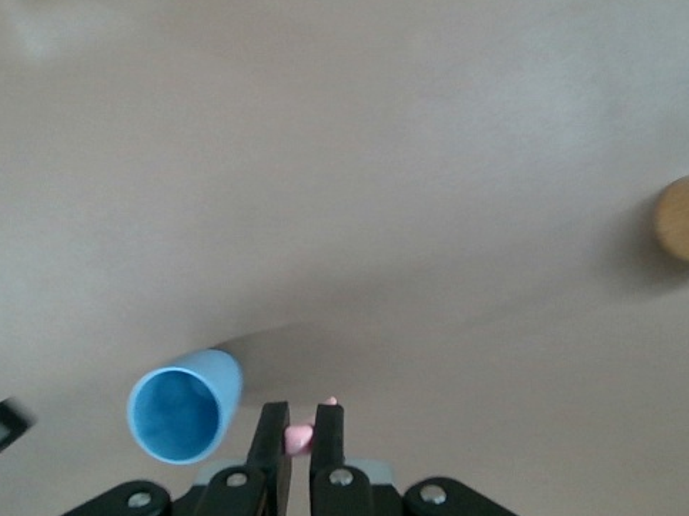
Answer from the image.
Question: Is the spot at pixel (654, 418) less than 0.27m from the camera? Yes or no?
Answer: no

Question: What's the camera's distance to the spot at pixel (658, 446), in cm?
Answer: The spot at pixel (658, 446) sits about 51.6cm away.

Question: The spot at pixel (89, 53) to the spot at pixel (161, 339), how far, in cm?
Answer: Close to 28.2cm.

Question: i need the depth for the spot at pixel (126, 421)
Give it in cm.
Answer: That's 54.8cm.

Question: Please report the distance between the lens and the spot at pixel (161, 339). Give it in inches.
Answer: About 21.1in from the camera.

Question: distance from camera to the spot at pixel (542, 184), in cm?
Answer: 49.5cm, roughly.

